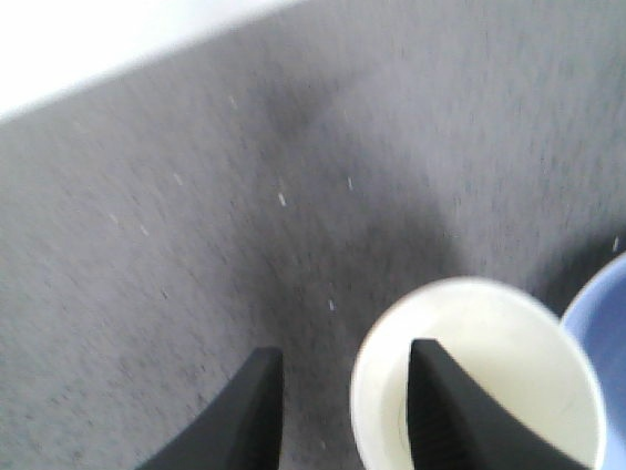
right shift needed to reach the cup at <505, 339>?
yes
Quick one: depth of the cup at <505, 339> in cm?
22.0 cm
